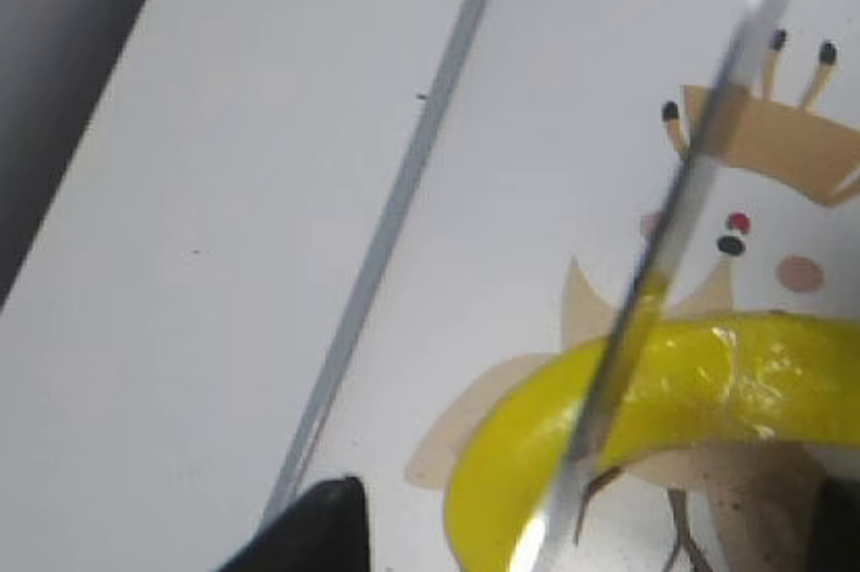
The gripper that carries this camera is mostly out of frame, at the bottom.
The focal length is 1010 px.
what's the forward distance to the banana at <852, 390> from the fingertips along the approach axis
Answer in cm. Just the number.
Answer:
13.1
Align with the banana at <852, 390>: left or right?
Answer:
right
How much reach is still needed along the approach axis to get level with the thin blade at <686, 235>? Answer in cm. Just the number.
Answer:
19.3
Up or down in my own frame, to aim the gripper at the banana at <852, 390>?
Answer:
down
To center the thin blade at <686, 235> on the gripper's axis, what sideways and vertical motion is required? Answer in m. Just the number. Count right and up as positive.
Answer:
0.033, -0.021
